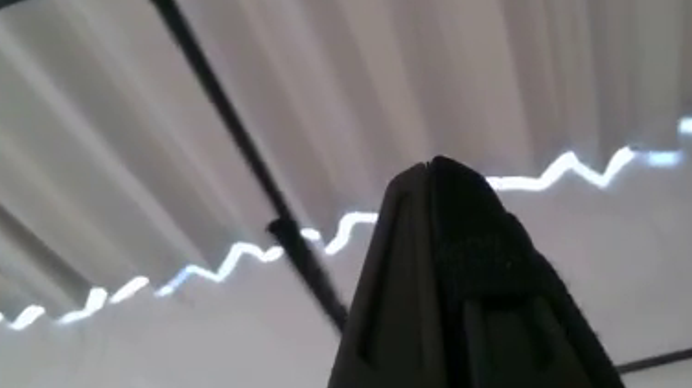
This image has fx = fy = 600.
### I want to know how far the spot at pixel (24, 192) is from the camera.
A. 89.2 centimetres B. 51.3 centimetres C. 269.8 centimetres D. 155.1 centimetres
D

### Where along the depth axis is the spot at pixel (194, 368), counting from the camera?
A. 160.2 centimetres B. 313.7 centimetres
A

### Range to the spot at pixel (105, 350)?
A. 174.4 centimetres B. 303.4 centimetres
A

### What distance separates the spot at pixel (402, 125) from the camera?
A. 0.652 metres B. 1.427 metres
B

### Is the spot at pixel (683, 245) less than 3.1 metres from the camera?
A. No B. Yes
B

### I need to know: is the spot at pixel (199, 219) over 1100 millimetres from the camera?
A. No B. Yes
B

